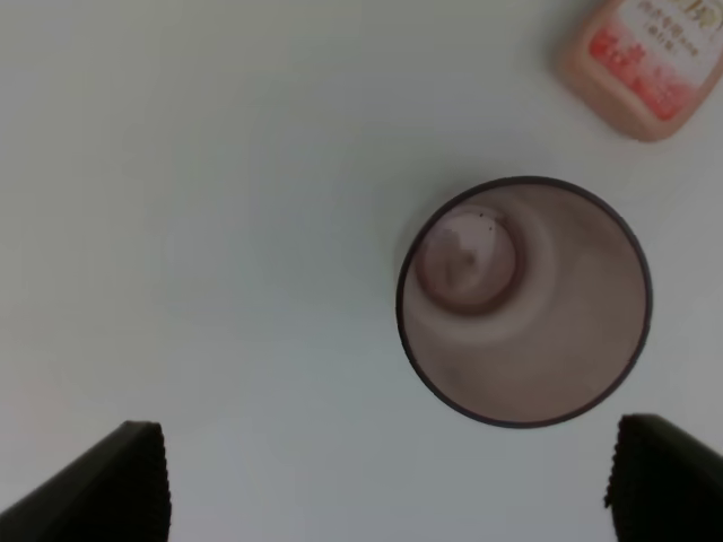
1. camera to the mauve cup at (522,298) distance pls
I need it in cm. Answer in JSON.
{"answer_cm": 27.7}
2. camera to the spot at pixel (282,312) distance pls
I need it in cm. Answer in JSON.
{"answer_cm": 28.2}
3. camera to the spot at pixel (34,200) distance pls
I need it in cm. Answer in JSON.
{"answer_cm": 27.8}
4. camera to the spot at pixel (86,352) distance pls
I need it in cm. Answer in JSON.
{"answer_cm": 28.5}
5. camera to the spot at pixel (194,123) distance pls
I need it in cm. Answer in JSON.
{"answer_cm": 27.4}
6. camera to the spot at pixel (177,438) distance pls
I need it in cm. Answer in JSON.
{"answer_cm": 28.9}
